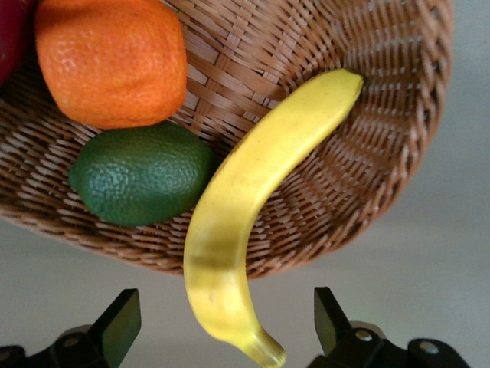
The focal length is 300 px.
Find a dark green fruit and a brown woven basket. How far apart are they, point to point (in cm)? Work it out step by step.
Dark green fruit: at (142, 172), depth ≈ 16.7 cm
Brown woven basket: at (383, 115), depth ≈ 17.5 cm
Gap across the image ≈ 14.4 cm
Depth gap = 17.5 - 16.7 = 0.8 cm
Total distance = √(gap across the image² + depth gap²) = √(14.4² + 0.8²) = 14.4 cm
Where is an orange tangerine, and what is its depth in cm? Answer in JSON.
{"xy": [111, 57], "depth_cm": 12.8}
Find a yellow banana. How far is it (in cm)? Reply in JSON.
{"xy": [245, 199], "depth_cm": 17.0}
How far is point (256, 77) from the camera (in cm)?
19.4
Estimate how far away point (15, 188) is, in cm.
18.4
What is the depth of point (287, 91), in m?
0.198
